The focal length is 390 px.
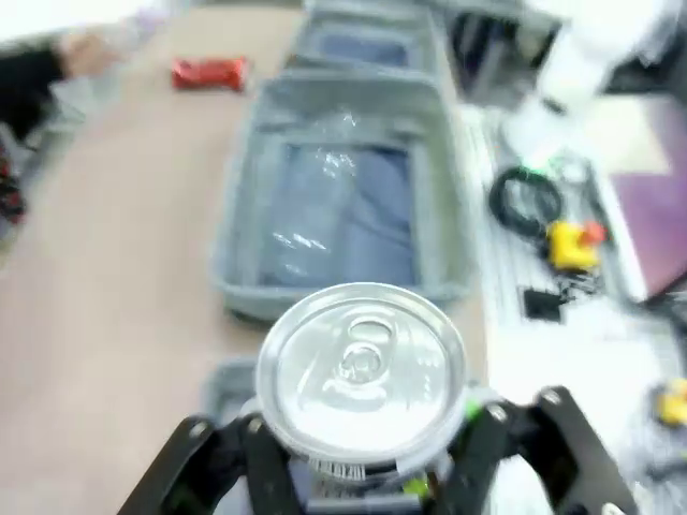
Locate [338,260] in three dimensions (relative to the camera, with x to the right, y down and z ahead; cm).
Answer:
(-0.6, -0.4, 40.9)

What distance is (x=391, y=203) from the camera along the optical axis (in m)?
0.455

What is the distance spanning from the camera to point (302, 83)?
42.9 cm

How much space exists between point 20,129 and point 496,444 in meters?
2.349

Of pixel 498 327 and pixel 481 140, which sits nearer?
pixel 498 327

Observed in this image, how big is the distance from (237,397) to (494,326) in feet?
1.296

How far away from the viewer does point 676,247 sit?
0.574 meters

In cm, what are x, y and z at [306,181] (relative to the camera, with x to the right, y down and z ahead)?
(-4.5, -9.8, 45.7)

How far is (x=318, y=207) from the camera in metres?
0.441

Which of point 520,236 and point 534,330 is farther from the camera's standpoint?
point 520,236

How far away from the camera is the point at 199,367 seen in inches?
13.41

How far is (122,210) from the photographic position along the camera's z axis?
0.415 metres

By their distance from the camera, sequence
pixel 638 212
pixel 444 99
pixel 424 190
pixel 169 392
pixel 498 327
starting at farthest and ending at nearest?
1. pixel 638 212
2. pixel 498 327
3. pixel 424 190
4. pixel 444 99
5. pixel 169 392

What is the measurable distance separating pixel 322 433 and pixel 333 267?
31.5 cm

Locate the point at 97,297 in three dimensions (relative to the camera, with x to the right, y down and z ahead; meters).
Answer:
(-0.264, 0.036, 0.358)

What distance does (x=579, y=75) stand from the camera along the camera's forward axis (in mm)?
529

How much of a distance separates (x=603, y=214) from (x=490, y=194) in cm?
28.0

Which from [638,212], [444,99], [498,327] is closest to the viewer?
[444,99]

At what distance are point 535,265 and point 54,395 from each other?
710 mm

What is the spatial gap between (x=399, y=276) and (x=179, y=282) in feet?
0.758

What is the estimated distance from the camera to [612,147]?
728 millimetres

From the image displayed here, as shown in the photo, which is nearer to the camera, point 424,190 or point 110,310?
point 110,310

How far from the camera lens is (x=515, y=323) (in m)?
0.559
